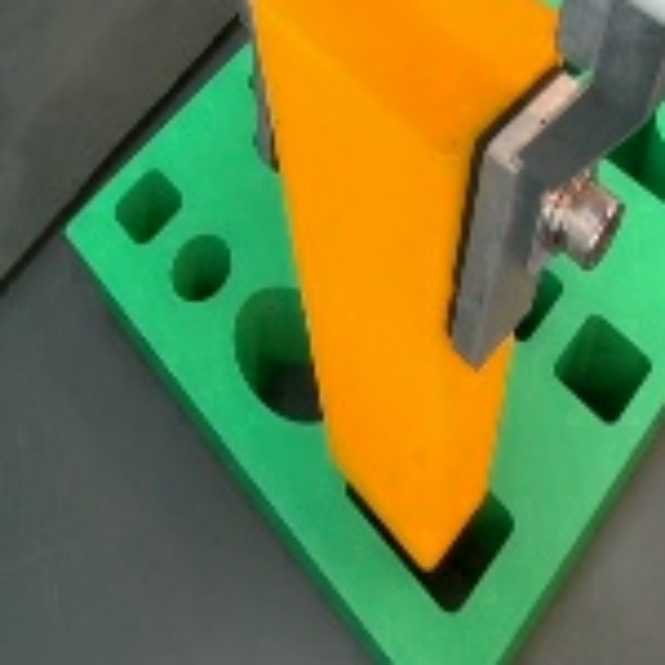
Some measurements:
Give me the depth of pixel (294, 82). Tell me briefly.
Pixel (294, 82) appears at a camera distance of 13cm.
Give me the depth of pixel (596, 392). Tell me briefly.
Pixel (596, 392) appears at a camera distance of 29cm.
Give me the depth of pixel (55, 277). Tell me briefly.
Pixel (55, 277) appears at a camera distance of 37cm.
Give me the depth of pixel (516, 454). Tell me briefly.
Pixel (516, 454) appears at a camera distance of 24cm.
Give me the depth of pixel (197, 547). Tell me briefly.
Pixel (197, 547) appears at a camera distance of 30cm.
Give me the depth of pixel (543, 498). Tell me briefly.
Pixel (543, 498) appears at a camera distance of 24cm.
